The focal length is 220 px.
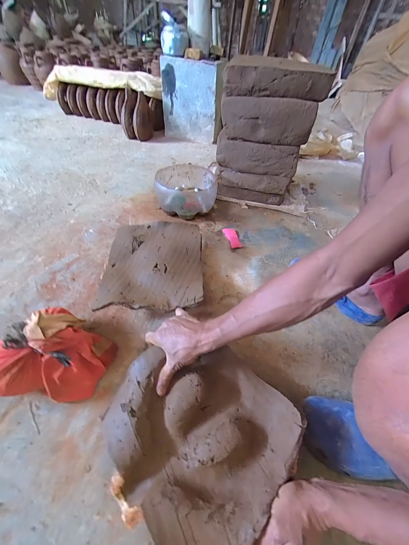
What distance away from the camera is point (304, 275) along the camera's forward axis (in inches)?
12.60

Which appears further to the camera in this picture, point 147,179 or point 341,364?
point 147,179

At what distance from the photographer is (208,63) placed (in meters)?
1.175

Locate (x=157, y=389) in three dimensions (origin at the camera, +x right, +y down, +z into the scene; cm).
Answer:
(-8.5, 21.4, 39.8)

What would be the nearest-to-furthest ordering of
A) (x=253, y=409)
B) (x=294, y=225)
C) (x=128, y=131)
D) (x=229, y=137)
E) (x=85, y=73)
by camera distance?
(x=253, y=409), (x=229, y=137), (x=294, y=225), (x=128, y=131), (x=85, y=73)

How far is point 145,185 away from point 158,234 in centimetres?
46.6

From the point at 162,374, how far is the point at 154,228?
42.6 cm

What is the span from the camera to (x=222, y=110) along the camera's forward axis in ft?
2.352

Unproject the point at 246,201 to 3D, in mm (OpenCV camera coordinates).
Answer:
(179, -303, 932)

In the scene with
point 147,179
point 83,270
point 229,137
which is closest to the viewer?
point 83,270

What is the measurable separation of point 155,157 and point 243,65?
769 mm

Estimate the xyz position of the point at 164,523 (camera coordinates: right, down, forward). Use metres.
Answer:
(-0.052, 0.325, 0.282)

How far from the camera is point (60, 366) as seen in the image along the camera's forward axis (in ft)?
1.336

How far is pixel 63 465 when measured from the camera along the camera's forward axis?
360 mm

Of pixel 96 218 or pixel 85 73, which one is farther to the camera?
pixel 85 73

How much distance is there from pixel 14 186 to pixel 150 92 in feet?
3.370

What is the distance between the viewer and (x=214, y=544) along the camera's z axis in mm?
274

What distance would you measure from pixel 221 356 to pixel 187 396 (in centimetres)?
11.4

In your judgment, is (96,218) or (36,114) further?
(36,114)

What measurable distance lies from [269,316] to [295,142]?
0.684 meters

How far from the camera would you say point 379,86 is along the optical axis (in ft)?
5.385

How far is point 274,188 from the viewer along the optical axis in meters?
0.871

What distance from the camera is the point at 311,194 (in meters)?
1.038
